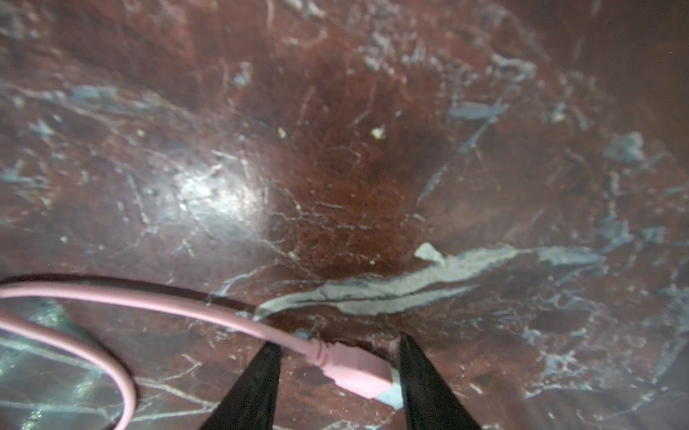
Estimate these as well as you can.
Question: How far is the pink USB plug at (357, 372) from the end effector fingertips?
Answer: 1.2cm

